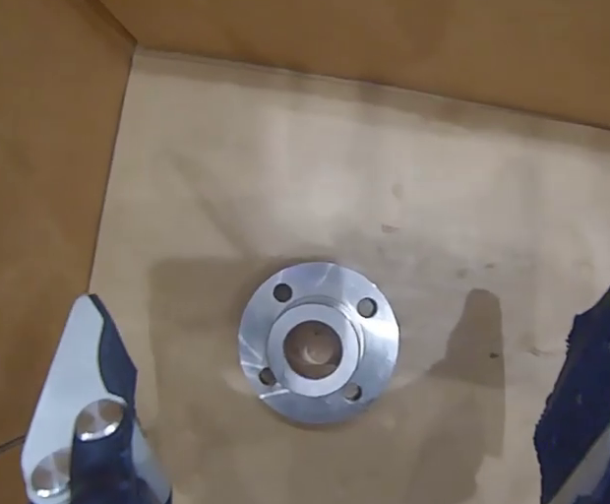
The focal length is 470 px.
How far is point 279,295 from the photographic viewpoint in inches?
6.68

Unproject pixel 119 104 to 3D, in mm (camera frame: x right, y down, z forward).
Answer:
(-70, -53, 181)

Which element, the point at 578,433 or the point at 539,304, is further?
the point at 539,304

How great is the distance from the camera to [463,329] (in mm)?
161

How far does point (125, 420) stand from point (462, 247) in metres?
0.12

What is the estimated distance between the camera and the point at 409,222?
16.6cm

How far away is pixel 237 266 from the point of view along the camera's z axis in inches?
6.82

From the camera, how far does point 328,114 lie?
172 millimetres

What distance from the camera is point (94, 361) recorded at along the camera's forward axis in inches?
3.74

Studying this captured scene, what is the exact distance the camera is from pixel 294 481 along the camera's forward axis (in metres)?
0.17

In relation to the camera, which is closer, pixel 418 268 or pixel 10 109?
pixel 10 109

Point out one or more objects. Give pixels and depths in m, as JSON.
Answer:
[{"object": "round metal flange", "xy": [320, 341], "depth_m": 0.158}]

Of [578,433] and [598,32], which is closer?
[578,433]

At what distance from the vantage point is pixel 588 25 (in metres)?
0.11

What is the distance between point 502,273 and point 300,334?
7.4 cm

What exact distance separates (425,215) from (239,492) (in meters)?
0.12

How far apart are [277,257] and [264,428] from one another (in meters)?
0.06

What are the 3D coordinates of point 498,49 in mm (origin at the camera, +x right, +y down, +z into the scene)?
(53, -56, 130)
